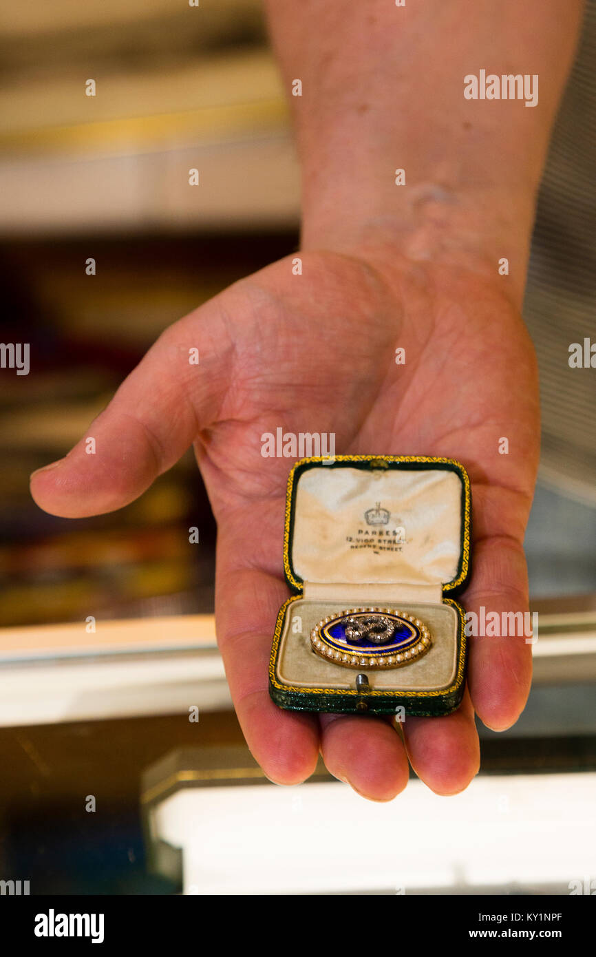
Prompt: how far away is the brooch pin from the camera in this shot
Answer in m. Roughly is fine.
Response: about 0.34 metres

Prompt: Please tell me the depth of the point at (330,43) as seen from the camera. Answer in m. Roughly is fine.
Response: about 0.49 metres

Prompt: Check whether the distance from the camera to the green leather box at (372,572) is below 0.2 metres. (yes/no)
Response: no

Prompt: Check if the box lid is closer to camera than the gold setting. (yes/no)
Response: no

